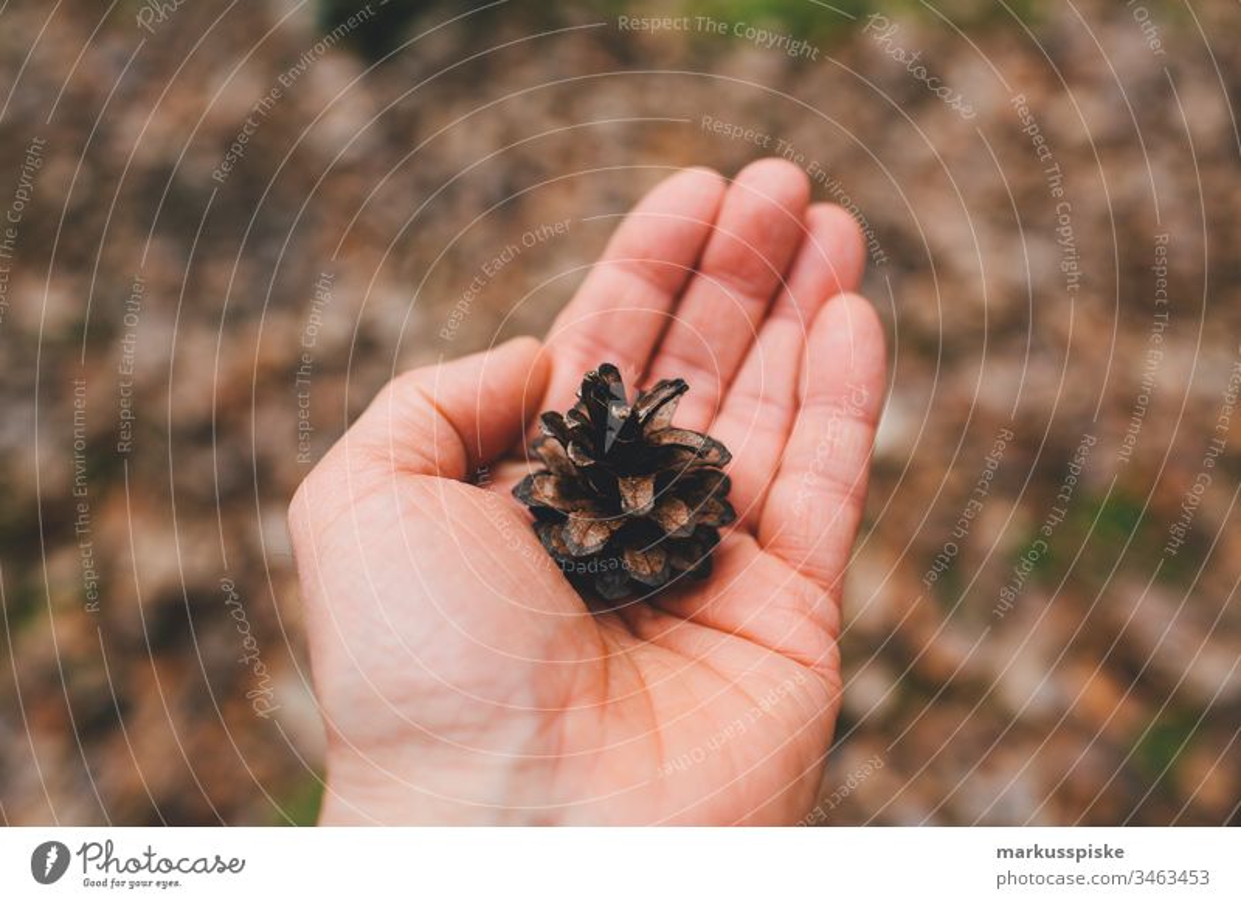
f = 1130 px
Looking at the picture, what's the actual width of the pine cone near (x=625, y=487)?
4.2 cm

